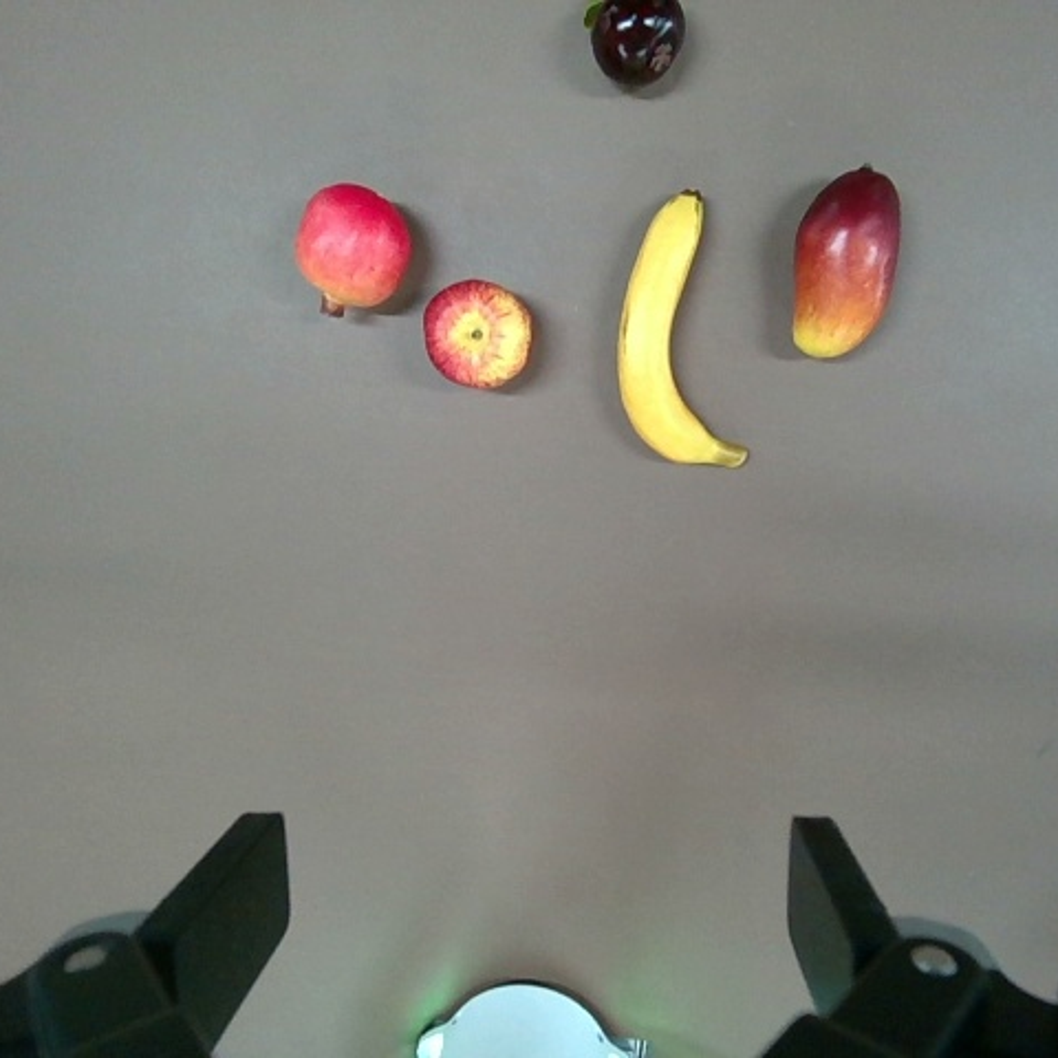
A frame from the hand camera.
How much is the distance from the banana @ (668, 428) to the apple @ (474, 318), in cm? roughly 15.2 centimeters
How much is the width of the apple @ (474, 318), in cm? roughly 6.9 centimeters
